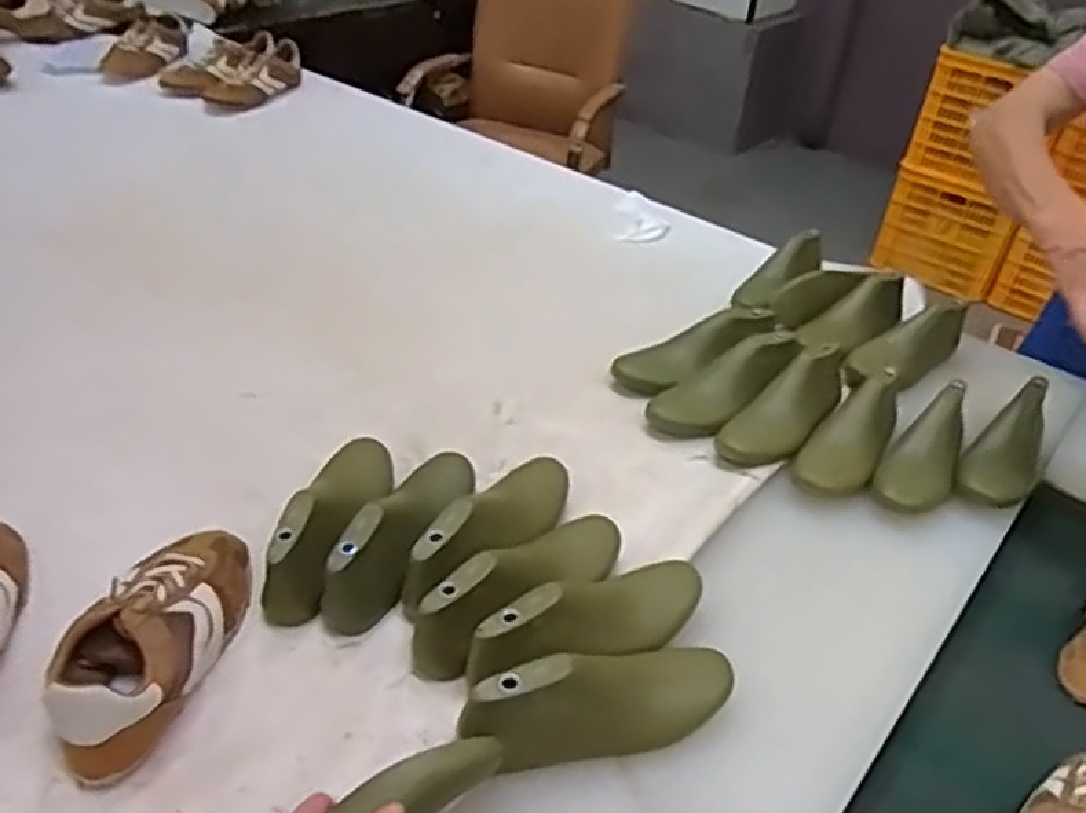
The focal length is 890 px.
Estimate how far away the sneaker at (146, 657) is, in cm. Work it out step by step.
Edges: (234, 534), (65, 767)
Real span across the line of sight ≈ 23.4 cm
Apparent span = √((234 − 65)² + (767 − 534)²) = 288 px
Depth = focal length × real span / apparent span = 890 × 23.4 / 288 = 72.3 cm
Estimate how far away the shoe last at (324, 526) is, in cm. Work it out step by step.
Edges: (376, 440), (267, 622)
Real span across the line of sight ≈ 20.1 cm
Apparent span = √((376 − 267)² + (622 − 440)²) = 212 px
Depth = focal length × real span / apparent span = 890 × 20.1 / 212 = 84.4 cm
